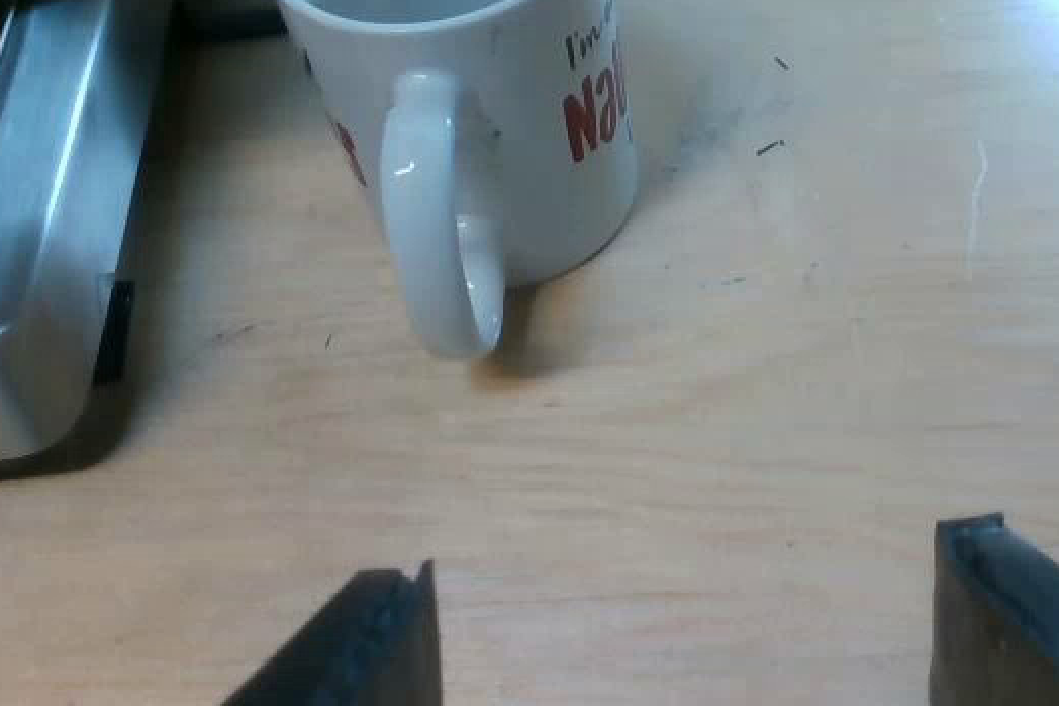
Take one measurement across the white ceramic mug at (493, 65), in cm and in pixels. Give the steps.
Physical size: about 7.5 cm
Endpoints: (338, 133), (614, 14)
Apparent size = sqrt((614 - 338)^2 + (133 - 14)^2) = 301 px
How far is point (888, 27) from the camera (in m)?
0.394
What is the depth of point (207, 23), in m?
0.417
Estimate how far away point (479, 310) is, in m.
0.297
